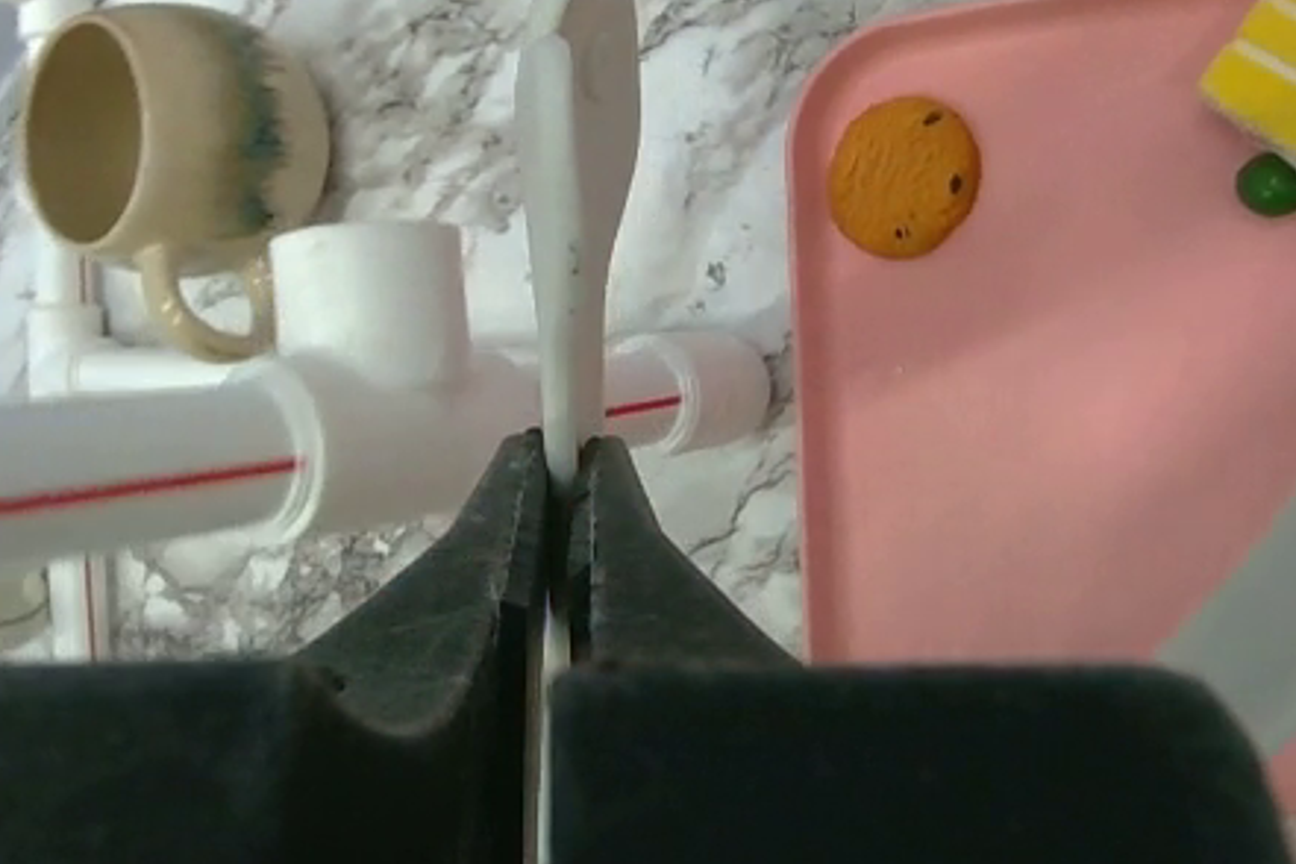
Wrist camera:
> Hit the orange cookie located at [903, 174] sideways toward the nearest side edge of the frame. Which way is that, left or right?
Right
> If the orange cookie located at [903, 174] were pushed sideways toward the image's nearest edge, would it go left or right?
Right
